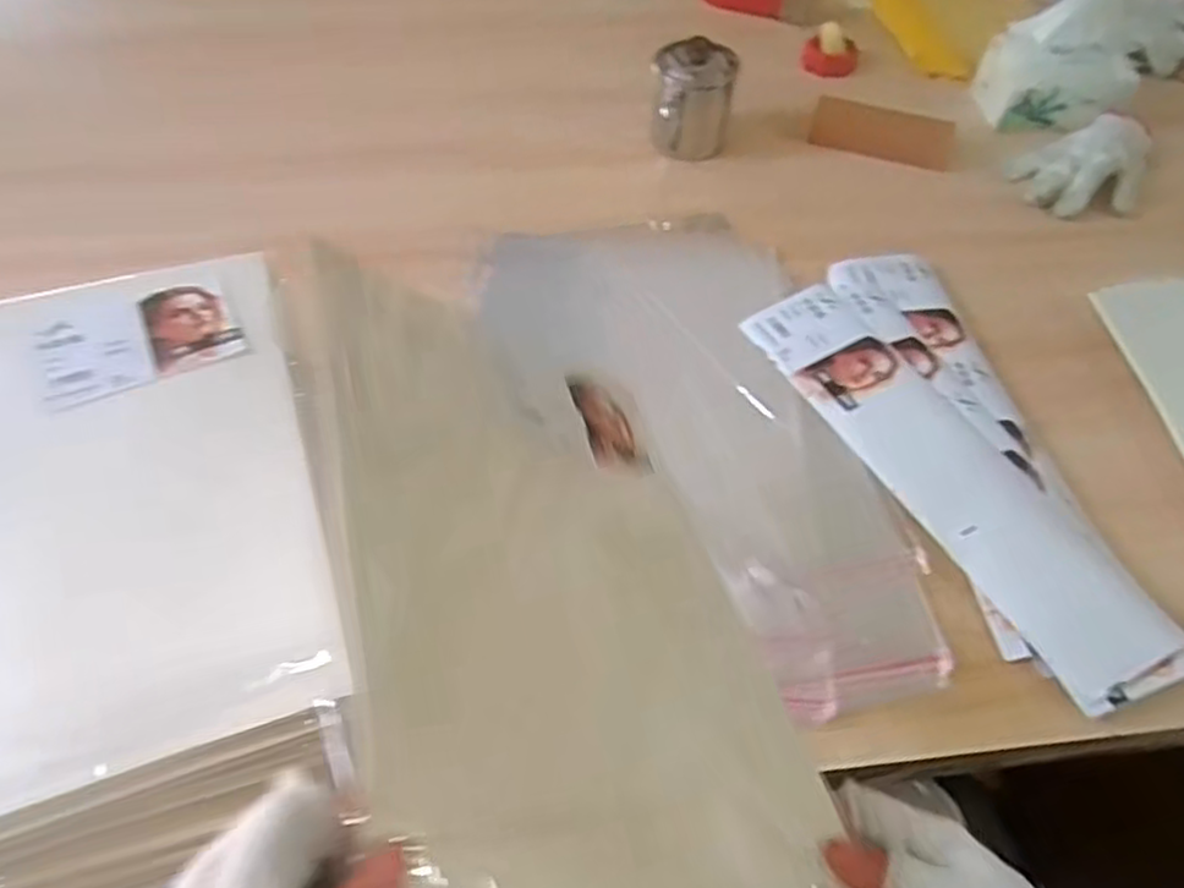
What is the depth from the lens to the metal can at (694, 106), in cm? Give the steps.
Edge pixels: (694, 35), (694, 161)
True span across the view ≈ 13.7 cm
Apparent span = 161 − 35 = 126 px
Focal length ≈ 830 px
Depth = focal length × true span ÷ apparent span = 830 × 13.7 ÷ 126 = 90.2 cm
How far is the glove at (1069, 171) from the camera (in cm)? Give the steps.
Edge pixels: (1005, 166), (1147, 165)
True span across the view ≈ 15.4 cm
Apparent span = √((1147 − 1005)² + (166 − 165)²) = 142 px
Depth = focal length × true span ÷ apparent span = 830 × 15.4 ÷ 142 = 90.0 cm
